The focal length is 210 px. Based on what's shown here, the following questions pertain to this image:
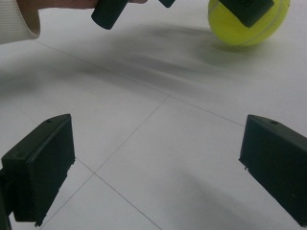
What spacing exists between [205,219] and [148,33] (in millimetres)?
227

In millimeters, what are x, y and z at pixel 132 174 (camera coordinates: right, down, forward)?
(-15, 41, 143)

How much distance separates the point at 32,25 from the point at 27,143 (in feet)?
0.666

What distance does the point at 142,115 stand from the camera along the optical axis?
179 millimetres

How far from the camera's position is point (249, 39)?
0.197m

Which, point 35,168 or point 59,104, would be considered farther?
point 59,104

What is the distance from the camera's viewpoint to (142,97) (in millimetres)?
193

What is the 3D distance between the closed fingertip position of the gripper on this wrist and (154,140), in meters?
0.049

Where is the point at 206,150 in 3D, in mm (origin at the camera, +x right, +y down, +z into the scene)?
(37, 25, 150)

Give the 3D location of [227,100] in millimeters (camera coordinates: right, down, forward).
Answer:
(62, -12, 179)

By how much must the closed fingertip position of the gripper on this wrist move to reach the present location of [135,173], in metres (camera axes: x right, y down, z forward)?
(-0.013, 0.034, 0.031)

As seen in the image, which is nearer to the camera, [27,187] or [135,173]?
[27,187]

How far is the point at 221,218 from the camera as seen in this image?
4.72 inches

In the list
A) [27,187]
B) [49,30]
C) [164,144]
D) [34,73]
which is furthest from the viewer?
[49,30]

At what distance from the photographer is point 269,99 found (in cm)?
17.5

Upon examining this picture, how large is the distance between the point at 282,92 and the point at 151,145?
0.380 ft

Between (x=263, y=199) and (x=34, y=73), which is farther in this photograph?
(x=34, y=73)

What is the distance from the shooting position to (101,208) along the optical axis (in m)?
0.129

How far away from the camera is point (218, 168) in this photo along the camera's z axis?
0.140 metres

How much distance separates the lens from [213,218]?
0.120m

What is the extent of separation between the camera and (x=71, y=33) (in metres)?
0.304

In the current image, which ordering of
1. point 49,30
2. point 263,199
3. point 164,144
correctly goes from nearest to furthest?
point 263,199, point 164,144, point 49,30

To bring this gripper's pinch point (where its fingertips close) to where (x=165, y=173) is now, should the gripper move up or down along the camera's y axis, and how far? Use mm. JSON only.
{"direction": "down", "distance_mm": 33}

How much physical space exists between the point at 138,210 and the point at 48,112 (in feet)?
0.424

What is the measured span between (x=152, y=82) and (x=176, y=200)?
0.380 ft

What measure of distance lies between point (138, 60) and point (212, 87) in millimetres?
89

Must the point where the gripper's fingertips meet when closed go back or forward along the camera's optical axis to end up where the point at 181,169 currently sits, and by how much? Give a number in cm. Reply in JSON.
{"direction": "forward", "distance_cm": 2.9}
